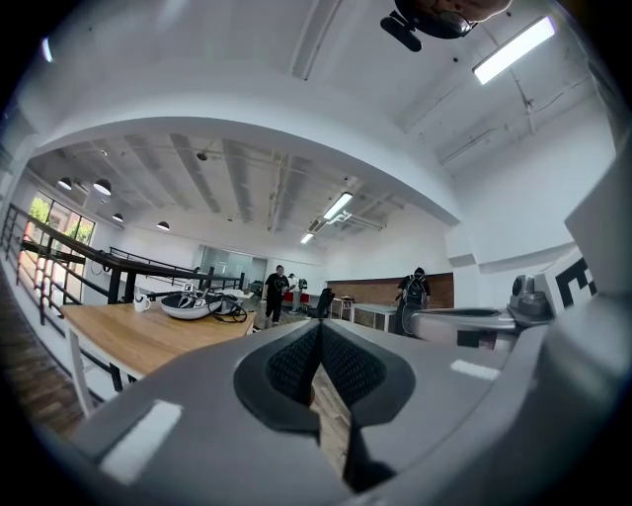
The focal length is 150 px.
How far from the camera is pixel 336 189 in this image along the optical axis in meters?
11.343

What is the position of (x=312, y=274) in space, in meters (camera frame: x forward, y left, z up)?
(20.661, 0.821, -3.577)

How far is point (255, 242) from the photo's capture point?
18.577 metres

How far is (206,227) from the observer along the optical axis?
16.445 m

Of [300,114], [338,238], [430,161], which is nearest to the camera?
[300,114]

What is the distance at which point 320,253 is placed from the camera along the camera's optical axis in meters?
21.387

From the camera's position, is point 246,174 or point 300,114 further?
point 246,174

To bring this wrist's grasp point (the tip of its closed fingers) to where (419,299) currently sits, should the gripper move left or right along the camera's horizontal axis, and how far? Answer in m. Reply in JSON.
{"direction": "right", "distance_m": 5.594}

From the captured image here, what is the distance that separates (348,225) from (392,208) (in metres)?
5.322

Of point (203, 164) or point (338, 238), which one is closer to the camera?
point (203, 164)

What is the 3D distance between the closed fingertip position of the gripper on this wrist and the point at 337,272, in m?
18.953

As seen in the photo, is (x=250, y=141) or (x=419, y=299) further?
(x=419, y=299)

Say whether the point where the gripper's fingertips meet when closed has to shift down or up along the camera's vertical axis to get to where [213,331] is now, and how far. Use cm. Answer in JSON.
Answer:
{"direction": "down", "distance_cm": 148.8}

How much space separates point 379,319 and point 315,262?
1182.8cm

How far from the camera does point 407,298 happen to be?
7.157 metres

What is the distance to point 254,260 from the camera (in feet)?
62.226

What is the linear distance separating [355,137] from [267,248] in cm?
1708.2

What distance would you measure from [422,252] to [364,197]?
5808mm

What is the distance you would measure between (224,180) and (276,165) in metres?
6.196

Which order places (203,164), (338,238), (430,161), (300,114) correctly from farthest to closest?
(338,238) > (203,164) > (430,161) > (300,114)

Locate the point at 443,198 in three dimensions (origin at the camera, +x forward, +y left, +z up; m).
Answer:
(5.798, -6.075, 2.451)

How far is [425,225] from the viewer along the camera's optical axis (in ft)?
28.662

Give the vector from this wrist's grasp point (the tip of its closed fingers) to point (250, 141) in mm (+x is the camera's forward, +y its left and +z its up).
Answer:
(3862, 2199, 3497)

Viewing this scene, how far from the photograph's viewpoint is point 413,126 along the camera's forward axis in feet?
15.458

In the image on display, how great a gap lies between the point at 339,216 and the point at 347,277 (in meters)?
7.388

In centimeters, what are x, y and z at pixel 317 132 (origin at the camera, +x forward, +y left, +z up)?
(401.4, 3.0, 363.9)

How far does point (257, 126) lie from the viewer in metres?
3.506
